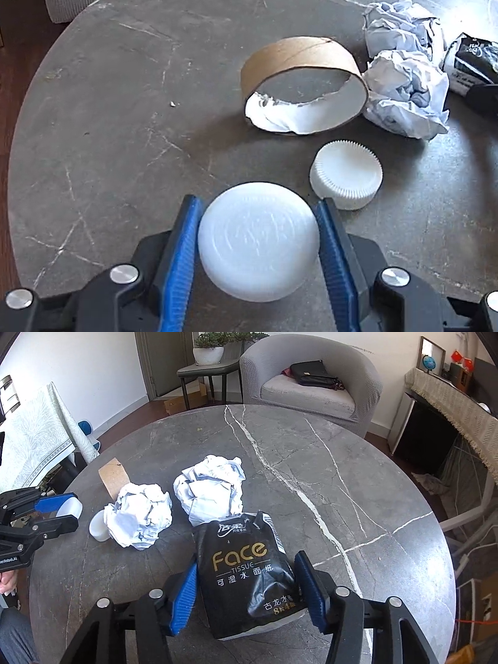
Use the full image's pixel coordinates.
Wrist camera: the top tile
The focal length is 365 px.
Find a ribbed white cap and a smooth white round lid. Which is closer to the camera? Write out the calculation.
Ribbed white cap: at (347, 175), depth: about 14.6 cm
Smooth white round lid: at (257, 248), depth: about 10.4 cm
Depths: 10.4 < 14.6
Closer to the camera: smooth white round lid
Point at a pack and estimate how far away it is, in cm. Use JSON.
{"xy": [488, 65], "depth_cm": 19.0}
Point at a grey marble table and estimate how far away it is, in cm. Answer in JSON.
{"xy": [141, 107], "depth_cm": 17.5}
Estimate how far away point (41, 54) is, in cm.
98.9
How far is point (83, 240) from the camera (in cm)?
12.3
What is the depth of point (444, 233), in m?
0.140
